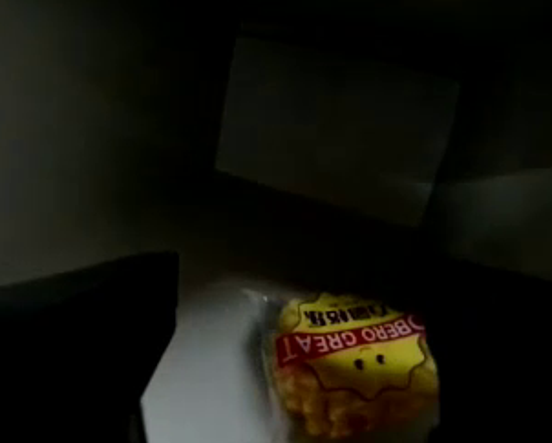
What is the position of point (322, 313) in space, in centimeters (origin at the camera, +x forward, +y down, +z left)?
(17.5, 5.7, -2.8)

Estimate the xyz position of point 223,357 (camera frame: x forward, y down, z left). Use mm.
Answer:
(166, 81, 30)

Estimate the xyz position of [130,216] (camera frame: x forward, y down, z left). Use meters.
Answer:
(0.264, 0.002, 0.142)

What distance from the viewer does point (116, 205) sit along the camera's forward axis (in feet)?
0.79

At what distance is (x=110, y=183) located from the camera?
22.5cm

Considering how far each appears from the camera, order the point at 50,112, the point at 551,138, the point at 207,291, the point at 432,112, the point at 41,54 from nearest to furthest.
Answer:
1. the point at 551,138
2. the point at 41,54
3. the point at 50,112
4. the point at 207,291
5. the point at 432,112

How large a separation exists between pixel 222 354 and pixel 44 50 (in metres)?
0.21

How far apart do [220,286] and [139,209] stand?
0.12 meters

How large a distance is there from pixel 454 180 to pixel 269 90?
241mm

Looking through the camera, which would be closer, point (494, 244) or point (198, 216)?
point (494, 244)

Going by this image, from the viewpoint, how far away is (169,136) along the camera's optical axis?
0.28 m

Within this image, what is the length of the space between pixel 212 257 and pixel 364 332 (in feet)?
0.45

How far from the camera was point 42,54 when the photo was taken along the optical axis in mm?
120

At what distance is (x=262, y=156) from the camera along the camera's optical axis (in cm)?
36.7

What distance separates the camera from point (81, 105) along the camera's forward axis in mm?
165

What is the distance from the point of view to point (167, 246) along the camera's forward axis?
0.822ft

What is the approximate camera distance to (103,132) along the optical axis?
0.641 ft

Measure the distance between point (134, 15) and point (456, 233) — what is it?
31.9 cm

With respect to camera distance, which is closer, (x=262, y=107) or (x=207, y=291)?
(x=207, y=291)

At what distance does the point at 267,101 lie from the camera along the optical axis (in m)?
0.33

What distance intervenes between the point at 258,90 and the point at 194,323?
0.908 ft

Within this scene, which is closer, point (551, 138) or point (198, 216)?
point (551, 138)

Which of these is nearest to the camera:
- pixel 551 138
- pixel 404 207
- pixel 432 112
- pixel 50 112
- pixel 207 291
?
pixel 551 138
